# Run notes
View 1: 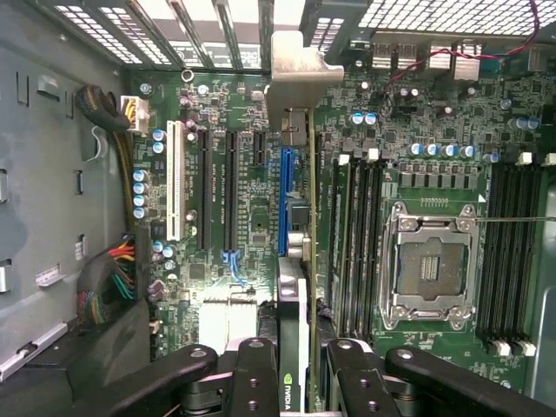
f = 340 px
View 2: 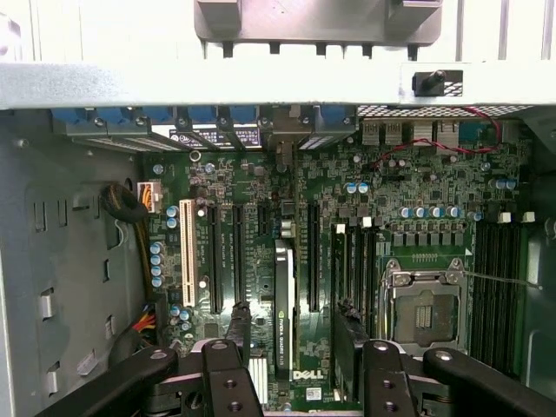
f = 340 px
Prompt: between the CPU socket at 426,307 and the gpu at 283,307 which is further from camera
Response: the CPU socket

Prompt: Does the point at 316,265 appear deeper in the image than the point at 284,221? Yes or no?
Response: yes

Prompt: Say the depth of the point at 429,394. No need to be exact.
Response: 9cm

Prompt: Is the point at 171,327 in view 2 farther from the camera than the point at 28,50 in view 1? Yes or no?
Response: yes

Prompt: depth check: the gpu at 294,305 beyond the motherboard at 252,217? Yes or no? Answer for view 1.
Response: no

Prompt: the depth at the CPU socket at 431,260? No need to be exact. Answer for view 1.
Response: 27cm

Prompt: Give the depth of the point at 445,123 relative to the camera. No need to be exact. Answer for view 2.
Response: 25cm

